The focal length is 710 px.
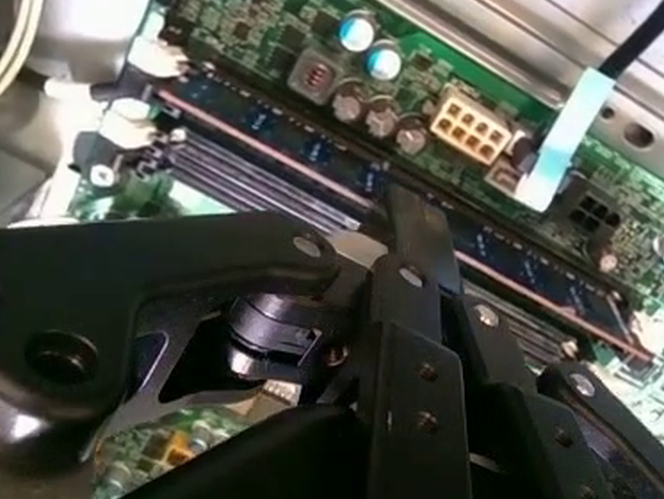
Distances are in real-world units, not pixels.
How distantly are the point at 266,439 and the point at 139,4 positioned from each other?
0.147 m

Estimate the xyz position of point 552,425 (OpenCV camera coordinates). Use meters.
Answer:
(0.029, 0.023, 0.092)

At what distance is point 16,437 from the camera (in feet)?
0.215

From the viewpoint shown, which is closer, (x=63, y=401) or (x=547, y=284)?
(x=63, y=401)

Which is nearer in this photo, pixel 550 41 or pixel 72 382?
pixel 72 382

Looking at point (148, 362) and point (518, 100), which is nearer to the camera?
point (148, 362)

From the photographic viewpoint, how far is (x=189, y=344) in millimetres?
107

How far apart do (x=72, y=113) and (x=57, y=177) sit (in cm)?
2.1

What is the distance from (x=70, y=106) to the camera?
204 mm

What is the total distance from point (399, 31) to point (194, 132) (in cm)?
6.0

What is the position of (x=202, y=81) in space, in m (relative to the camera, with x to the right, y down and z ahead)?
(-0.031, -0.041, 0.174)

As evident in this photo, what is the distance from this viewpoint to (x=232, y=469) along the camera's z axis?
74 mm

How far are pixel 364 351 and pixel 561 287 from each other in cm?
10.2

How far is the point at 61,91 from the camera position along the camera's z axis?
0.193 m

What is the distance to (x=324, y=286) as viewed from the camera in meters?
0.114

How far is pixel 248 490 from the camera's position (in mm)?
72

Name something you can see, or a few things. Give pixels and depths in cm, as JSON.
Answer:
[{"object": "stick", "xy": [524, 262], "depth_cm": 18.3}]

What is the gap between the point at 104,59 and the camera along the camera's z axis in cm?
19.8
